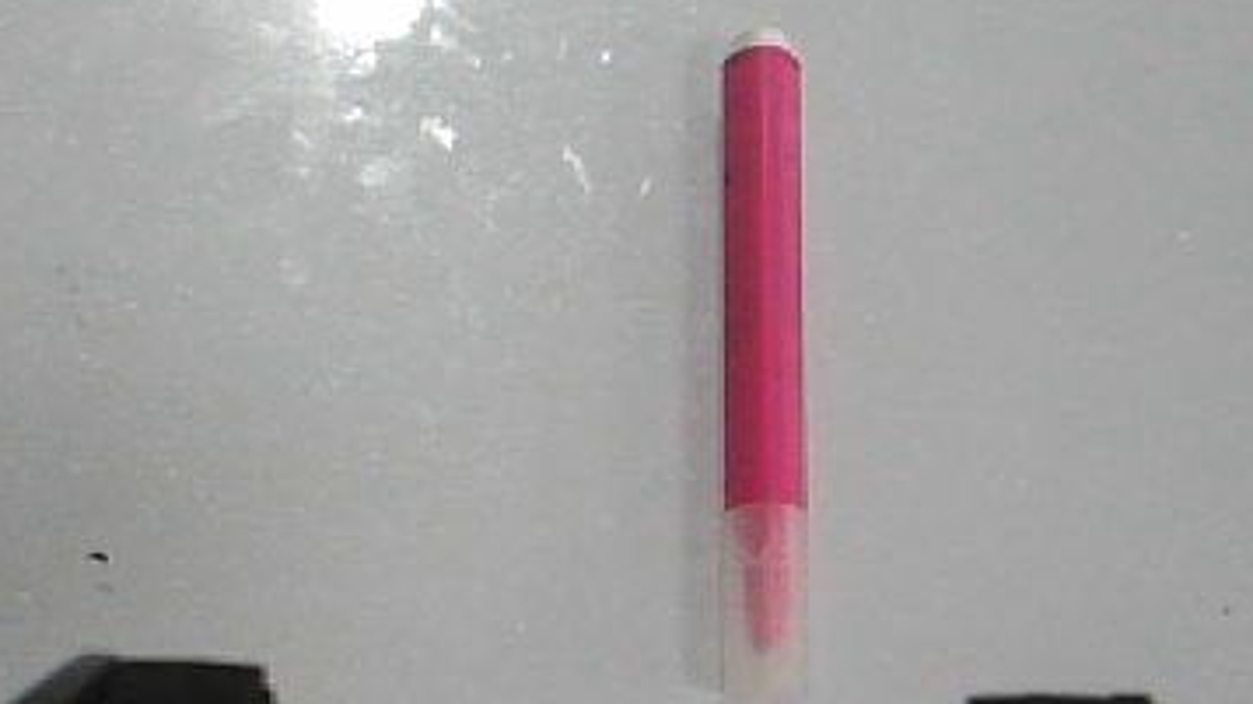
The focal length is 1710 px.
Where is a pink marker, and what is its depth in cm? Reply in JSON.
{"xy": [761, 558], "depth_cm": 31.6}
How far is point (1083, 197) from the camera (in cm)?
35.3
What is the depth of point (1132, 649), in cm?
32.7
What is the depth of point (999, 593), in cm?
32.7
